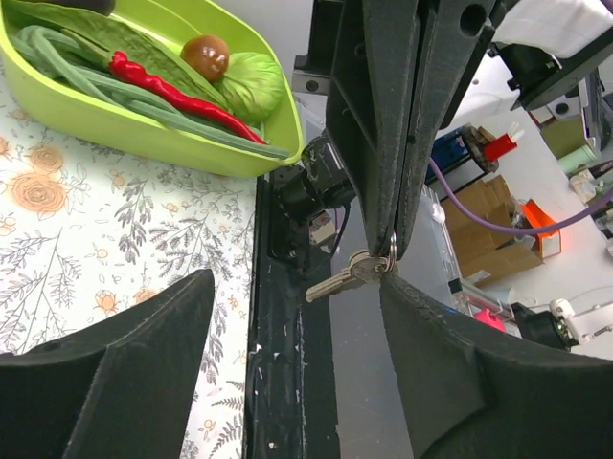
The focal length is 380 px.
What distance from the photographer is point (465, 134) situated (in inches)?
91.67

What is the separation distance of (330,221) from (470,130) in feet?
6.93

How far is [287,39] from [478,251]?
1745mm

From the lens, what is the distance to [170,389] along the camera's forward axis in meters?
0.10

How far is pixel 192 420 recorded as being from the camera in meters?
0.34

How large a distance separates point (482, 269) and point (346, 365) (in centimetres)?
182.9

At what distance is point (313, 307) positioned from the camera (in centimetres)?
50.8

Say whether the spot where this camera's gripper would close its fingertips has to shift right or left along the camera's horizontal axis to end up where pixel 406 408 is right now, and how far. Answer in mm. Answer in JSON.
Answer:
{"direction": "right", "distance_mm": 33}

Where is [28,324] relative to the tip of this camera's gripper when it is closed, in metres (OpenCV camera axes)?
(-0.209, 0.053, 0.140)

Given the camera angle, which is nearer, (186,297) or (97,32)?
(186,297)

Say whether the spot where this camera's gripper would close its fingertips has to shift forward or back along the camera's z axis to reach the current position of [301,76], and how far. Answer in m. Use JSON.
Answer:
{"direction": "forward", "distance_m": 0.027}

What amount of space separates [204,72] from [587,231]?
2.24 metres

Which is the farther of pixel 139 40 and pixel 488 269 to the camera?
pixel 488 269

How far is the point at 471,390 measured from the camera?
68 mm

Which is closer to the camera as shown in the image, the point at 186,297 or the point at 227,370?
the point at 186,297

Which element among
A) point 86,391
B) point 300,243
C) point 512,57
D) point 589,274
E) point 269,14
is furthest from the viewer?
point 589,274

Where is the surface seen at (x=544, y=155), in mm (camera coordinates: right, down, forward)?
(1500, -475, 2271)

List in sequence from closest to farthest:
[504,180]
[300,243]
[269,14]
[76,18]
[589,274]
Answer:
[76,18], [300,243], [269,14], [589,274], [504,180]

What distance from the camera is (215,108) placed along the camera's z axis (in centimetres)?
48.2

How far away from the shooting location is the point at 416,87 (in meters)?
0.12

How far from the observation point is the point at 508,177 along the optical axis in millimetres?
2389

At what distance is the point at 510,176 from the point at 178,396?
2690mm

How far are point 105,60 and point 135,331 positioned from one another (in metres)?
0.40

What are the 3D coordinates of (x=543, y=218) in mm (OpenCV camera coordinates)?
(1337, -79, 2034)

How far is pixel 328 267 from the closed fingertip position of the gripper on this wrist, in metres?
0.42

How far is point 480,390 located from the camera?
0.211ft

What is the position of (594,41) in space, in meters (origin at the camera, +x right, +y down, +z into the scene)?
(0.290, -0.188, 0.365)
